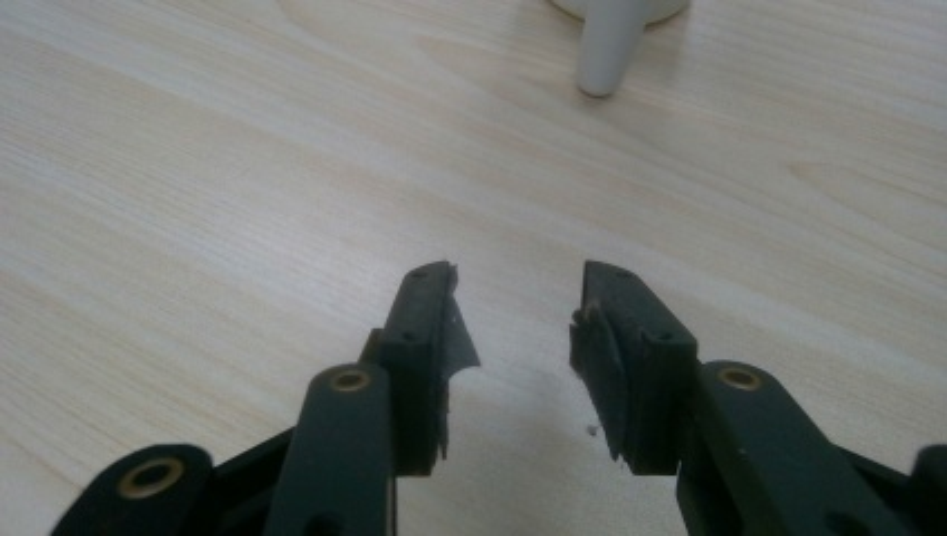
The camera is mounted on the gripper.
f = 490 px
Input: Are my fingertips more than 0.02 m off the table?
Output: Yes.
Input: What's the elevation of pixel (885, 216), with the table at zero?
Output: 0.000 m.
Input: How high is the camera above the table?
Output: 0.142 m.
